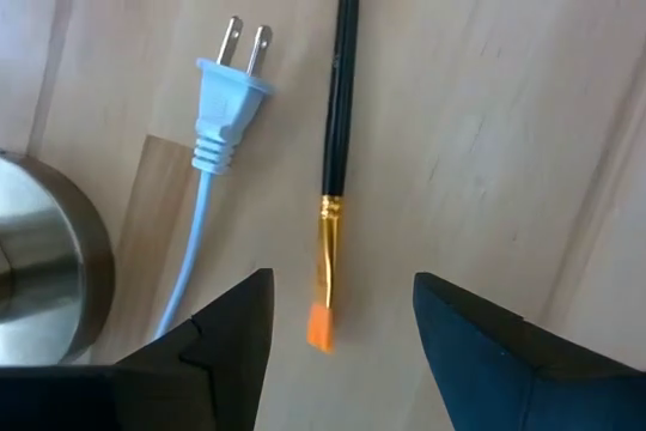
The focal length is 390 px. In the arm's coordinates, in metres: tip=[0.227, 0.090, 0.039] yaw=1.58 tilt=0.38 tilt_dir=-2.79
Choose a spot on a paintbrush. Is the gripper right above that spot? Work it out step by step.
Paintbrush: at (335, 168)
Where the gripper would land: (350, 270)
Error right in the picture: about -0.006 m
Error up in the picture: about 0.037 m
Picture right, in the arm's axes = (cos(yaw), sin(yaw)) = (cos(1.58), sin(1.58)) = (-0.009, 1.000)
Picture up, in the arm's axes = (-sin(yaw), cos(yaw)) = (-1.000, -0.009)
Move = error right * picture right + error up * picture up = -0.006 * (-0.009, 1.000) + 0.037 * (-1.000, -0.009) = (-0.037, -0.006) m
New position = tip + move = (0.227, 0.090) + (-0.037, -0.006) = (0.190, 0.084) m
Length of the move = sqrt((-0.037)^2 + (-0.006)^2) = 0.037 m
Lined up (within 0.02 m)? 0.037 >= 0.02, so no
